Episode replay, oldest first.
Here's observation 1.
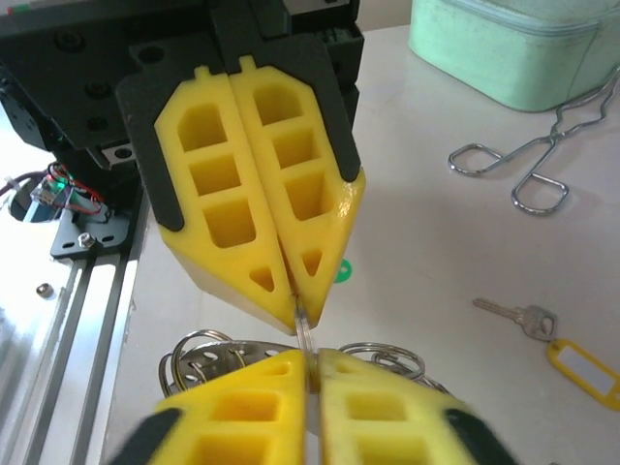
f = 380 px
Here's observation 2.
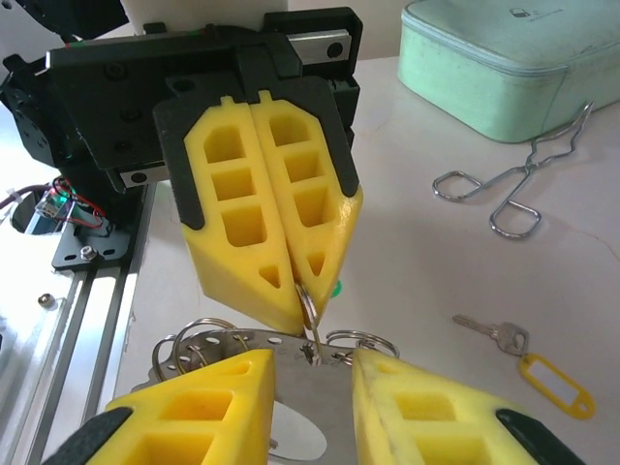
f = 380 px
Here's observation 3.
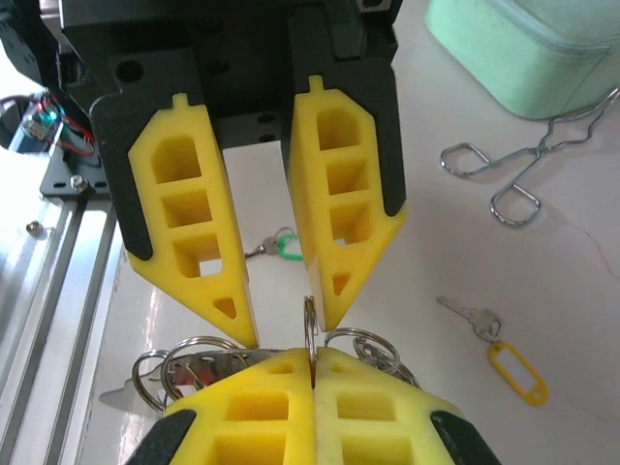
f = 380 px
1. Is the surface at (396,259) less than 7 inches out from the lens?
No.
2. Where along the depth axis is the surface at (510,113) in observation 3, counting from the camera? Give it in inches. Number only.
16.5
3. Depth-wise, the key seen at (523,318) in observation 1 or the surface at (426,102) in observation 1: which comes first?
key seen at (523,318) in observation 1
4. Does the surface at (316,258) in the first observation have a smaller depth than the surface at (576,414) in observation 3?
Yes.
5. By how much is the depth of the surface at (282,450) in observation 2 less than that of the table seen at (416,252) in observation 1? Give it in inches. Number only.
2.5
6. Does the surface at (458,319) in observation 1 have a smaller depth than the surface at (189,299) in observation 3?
No.
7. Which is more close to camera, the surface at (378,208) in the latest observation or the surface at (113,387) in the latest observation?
surface at (378,208) in the latest observation
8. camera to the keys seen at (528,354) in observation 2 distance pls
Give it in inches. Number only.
10.5
